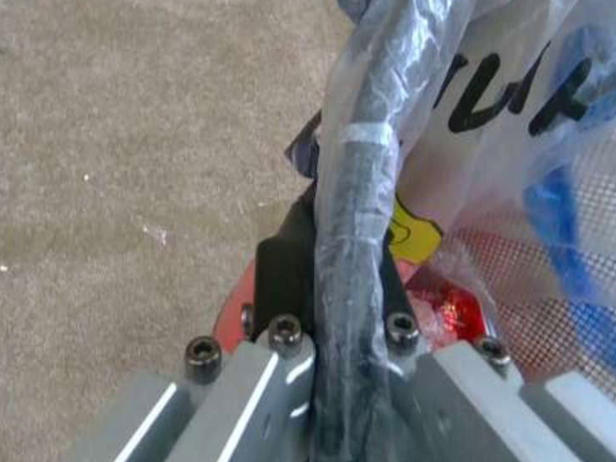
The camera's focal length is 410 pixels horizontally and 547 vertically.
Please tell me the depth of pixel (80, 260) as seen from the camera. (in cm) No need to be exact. 45 cm.
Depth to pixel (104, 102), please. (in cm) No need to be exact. 55 cm.
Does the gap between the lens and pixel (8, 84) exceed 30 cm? Yes.
